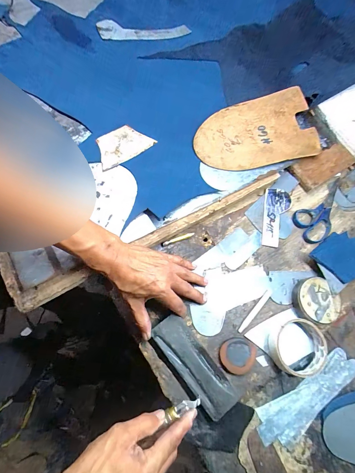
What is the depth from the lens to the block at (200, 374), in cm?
36.1
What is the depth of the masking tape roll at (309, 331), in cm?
38.8
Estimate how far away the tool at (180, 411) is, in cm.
33.2
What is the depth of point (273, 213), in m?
0.470
